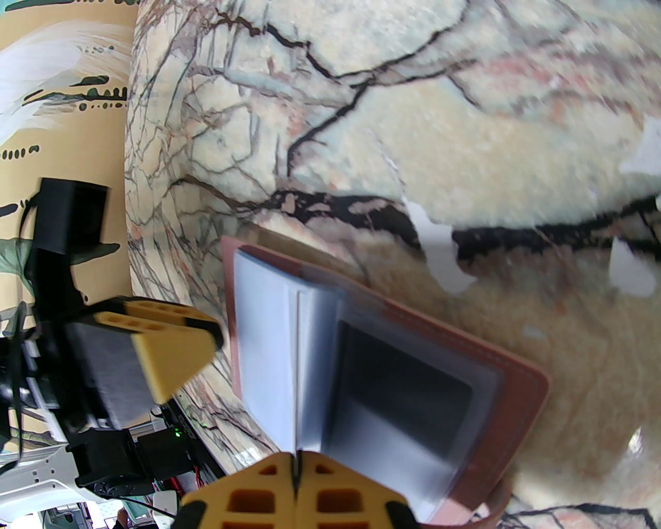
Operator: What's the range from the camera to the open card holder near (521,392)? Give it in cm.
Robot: 6.9 cm.
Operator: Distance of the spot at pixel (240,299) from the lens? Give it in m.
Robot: 0.168 m.
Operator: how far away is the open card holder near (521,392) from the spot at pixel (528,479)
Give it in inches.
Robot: 1.4 in.
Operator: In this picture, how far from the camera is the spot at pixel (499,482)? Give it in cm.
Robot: 7.6 cm.
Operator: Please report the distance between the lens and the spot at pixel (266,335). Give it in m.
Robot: 0.152 m.
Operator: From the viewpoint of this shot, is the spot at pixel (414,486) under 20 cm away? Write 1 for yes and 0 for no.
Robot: 1
